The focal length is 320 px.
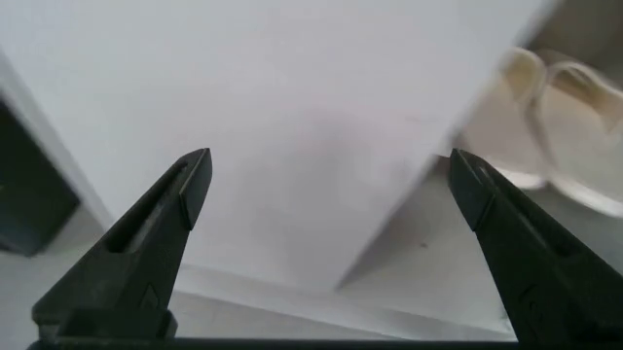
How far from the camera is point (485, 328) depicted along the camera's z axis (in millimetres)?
533

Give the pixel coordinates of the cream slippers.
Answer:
(555,126)

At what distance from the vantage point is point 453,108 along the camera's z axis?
0.237 m

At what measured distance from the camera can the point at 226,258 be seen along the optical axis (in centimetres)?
46.6

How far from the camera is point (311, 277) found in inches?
18.88

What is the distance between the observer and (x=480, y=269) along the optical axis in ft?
1.914

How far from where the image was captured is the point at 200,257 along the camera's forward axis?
480 millimetres

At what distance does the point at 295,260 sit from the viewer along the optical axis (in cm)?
44.1

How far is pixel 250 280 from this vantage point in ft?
1.692
